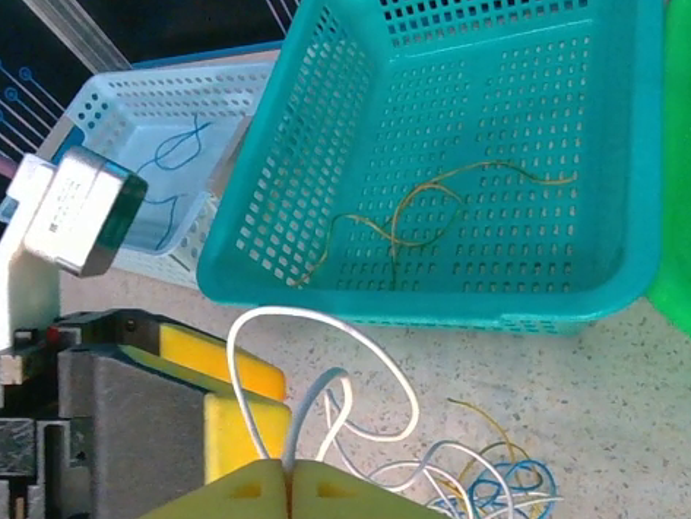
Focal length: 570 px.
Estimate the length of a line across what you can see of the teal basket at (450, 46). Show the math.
Physical size ≈ 26.2 cm
Edge pixels: (253, 121), (660, 128)
Apparent size = √((660 - 253)² + (128 - 121)²) = 407 px
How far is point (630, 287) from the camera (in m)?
0.242
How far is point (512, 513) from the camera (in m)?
0.310
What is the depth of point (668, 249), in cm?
25.4
